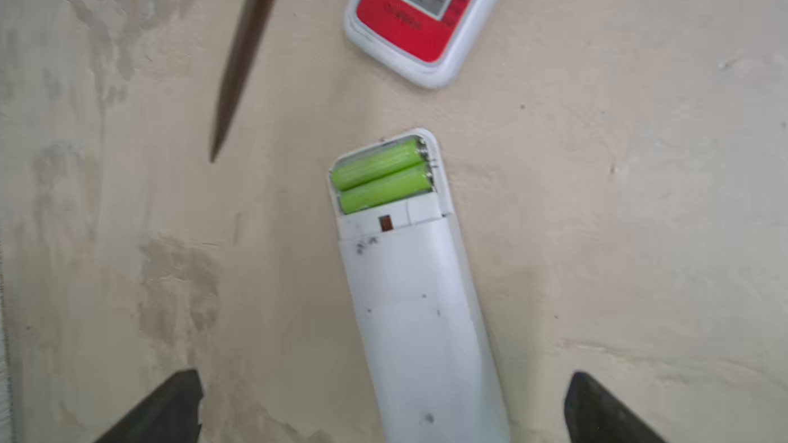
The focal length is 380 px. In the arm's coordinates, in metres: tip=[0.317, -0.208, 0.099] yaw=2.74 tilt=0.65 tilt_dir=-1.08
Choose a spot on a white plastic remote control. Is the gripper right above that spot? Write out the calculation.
White plastic remote control: at (421, 318)
Where the gripper would land: (457, 305)
Gap right in the image ≈ -0.014 m
Gap up in the image ≈ -0.008 m
Image right, in the arm's axes = (cos(yaw), sin(yaw)) = (cos(2.74), sin(2.74)) = (-0.920, 0.391)
Image up, in the arm's axes = (-sin(yaw), cos(yaw)) = (-0.391, -0.920)
Move = gap right × image right + gap up × image up = -0.014 × (-0.920, 0.391) + (-0.008) × (-0.391, -0.920) = (0.016, 0.002) m
Goal = tip + move = (0.317, -0.208) + (0.016, 0.002) = (0.333, -0.206) m
Distance to move = √(0.016² + 0.002²) = 0.016 m
Lined up (within 0.02 m)? 0.016 < 0.02, so yes
